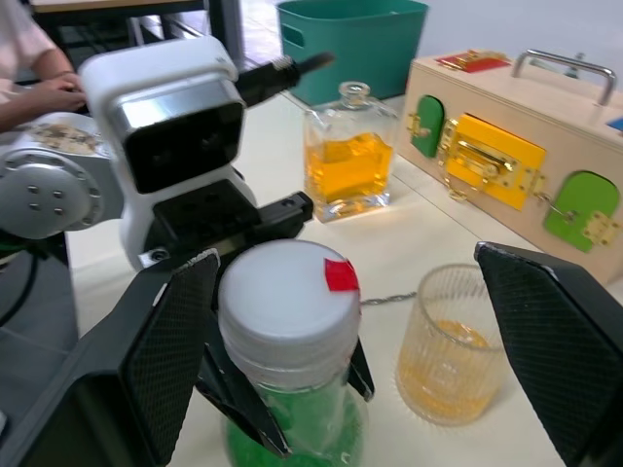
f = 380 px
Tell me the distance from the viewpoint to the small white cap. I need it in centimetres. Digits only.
9.3
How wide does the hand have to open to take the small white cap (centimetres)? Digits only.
3.8
